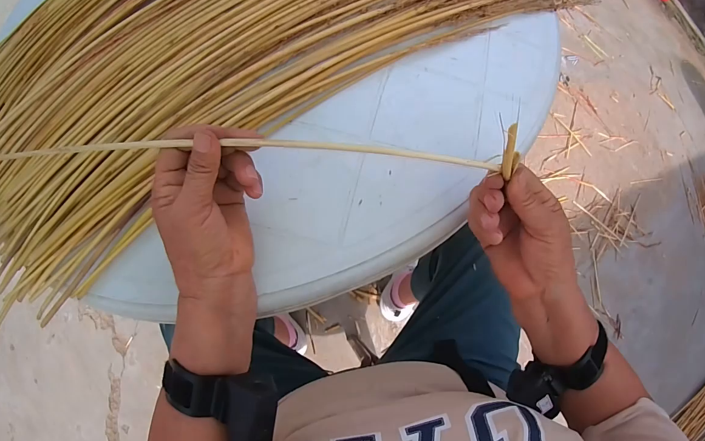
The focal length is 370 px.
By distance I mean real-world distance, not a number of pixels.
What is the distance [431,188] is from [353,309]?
0.703 meters

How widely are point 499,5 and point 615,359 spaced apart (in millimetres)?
417

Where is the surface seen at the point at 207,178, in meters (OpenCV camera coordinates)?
(-0.093, -0.027, 0.224)

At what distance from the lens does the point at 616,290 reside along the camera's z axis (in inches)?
40.94

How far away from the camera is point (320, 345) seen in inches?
37.34

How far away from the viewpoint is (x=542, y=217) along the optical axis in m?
0.246

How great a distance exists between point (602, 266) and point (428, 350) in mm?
973

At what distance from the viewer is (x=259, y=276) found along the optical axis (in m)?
0.287

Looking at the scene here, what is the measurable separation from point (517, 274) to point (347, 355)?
0.749 metres

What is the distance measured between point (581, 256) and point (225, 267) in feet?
3.879

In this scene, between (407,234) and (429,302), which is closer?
(407,234)

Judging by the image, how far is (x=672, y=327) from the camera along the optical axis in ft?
3.269

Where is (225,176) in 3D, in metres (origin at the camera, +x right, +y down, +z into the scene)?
(-0.095, -0.033, 0.264)

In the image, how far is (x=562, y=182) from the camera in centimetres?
112.9

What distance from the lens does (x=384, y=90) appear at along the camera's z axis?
34.4 cm

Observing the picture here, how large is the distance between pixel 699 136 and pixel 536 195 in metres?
2.102

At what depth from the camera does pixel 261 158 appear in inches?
12.28

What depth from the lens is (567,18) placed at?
4.591 ft

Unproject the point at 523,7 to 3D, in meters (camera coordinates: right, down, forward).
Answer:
(0.209, -0.279, 0.386)
